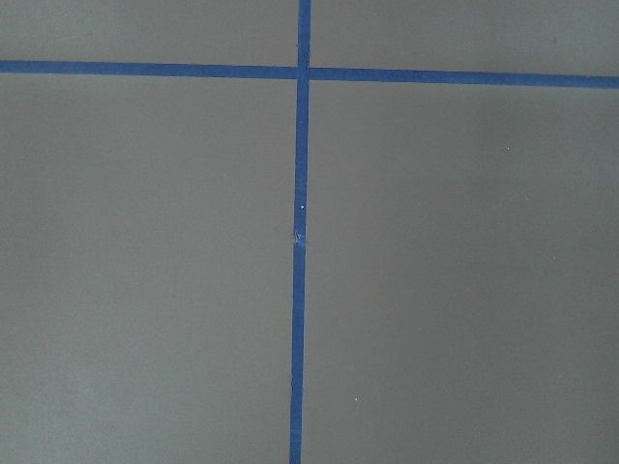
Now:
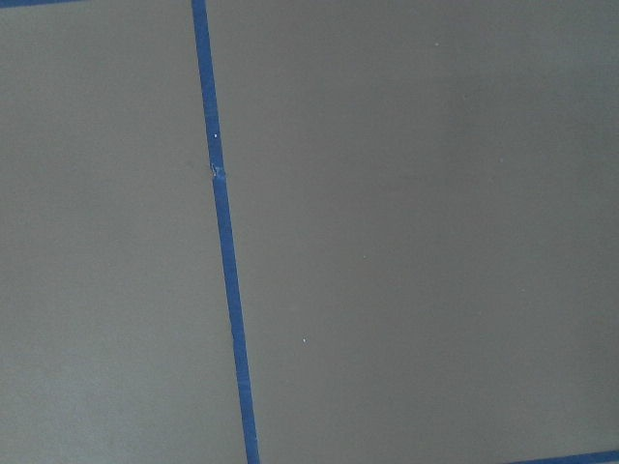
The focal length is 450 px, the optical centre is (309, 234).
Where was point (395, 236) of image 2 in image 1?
[450, 314]
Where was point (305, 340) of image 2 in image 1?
[357, 399]
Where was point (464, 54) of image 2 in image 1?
[531, 160]
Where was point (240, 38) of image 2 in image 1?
[335, 124]
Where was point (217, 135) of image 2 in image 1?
[303, 207]
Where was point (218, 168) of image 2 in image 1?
[300, 235]
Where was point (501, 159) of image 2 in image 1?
[554, 257]
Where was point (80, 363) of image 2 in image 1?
[150, 396]
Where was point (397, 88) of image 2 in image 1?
[468, 183]
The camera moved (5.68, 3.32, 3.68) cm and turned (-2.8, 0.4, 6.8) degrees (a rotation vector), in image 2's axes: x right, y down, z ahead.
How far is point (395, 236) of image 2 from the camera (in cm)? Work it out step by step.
Same point in image 1: (450, 314)
Lens distortion: small
Without the rotation = (450, 314) rotated by (2.8, -0.4, -6.8) degrees = (453, 275)
Shift in x = 453 - 395 = 58 px
Pixels from centre = 453 - 309 = 144 px
Depth = (focal length * move right - pixels from centre * move ahead) / shift = (450 * 5.68 - 144 * 3.68) / 58 = (2556 - 529.92) / 58 = 2026.08 / 58 = 34.9 cm
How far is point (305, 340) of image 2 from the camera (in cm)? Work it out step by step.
Same point in image 1: (357, 399)
Lens distortion: small
Without the rotation = (357, 399) rotated by (2.8, -0.4, -6.8) degrees = (371, 368)
Shift in x = 371 - 305 = 66 px
Pixels from centre = 371 - 309 = 62 px
Depth = (focal length * move right - pixels from centre * move ahead) / shift = (450 * 5.68 - 62 * 3.68) / 66 = (2556 - 228.16) / 66 = 2327.84 / 66 = 35.3 cm
